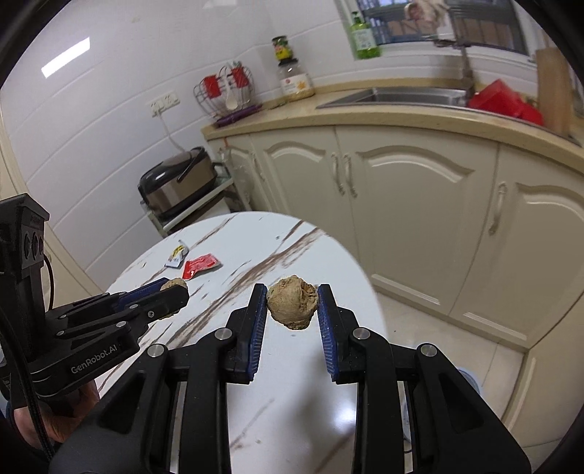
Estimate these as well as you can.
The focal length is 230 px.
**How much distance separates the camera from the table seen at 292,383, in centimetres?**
17.0

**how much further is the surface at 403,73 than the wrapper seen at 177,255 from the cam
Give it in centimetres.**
35.9

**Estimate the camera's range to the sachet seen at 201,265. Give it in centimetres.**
33.2

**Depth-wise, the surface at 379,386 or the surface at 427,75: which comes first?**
surface at 379,386

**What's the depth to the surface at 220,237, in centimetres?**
39.6

